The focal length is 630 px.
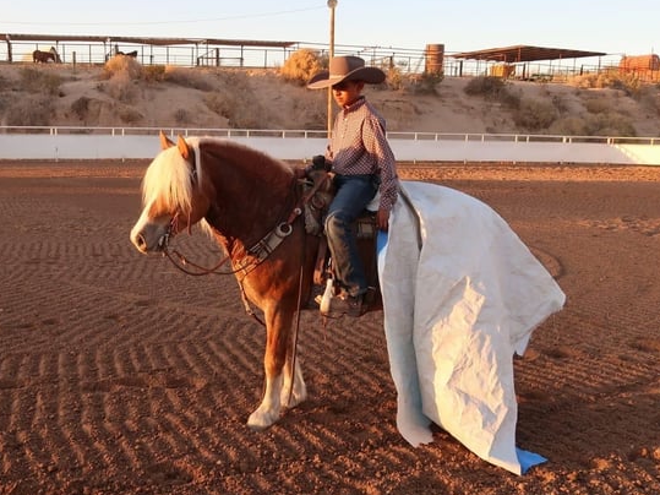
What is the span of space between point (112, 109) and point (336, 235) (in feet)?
117

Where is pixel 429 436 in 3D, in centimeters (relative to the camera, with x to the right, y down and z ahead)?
(67, 128, 424)

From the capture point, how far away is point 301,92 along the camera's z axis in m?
42.8

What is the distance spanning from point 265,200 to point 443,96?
148 ft

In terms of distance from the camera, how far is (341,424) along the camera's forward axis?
4585 mm

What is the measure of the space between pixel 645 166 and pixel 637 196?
1146cm

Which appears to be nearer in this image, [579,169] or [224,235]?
[224,235]

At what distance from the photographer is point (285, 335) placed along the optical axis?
447 centimetres

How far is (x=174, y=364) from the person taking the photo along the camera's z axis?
570 cm

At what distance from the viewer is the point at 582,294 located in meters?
8.78

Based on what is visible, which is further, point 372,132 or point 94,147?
point 94,147

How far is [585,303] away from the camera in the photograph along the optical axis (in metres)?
8.37

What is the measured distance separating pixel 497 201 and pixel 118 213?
963 centimetres

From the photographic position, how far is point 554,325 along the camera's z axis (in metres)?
7.33

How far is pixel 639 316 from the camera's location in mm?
7768

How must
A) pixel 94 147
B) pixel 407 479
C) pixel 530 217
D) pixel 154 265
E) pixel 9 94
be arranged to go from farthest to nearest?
1. pixel 9 94
2. pixel 94 147
3. pixel 530 217
4. pixel 154 265
5. pixel 407 479

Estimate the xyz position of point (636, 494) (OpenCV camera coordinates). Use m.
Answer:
(1.75, 1.42, 3.64)

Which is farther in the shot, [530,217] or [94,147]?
[94,147]

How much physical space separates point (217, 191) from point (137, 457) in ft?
5.88

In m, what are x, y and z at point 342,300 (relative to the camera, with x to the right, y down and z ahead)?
(0.08, 0.37, 4.40)

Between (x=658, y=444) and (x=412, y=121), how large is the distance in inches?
1597

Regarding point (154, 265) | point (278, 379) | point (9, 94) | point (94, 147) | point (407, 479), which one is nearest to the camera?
point (407, 479)

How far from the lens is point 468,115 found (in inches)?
1788
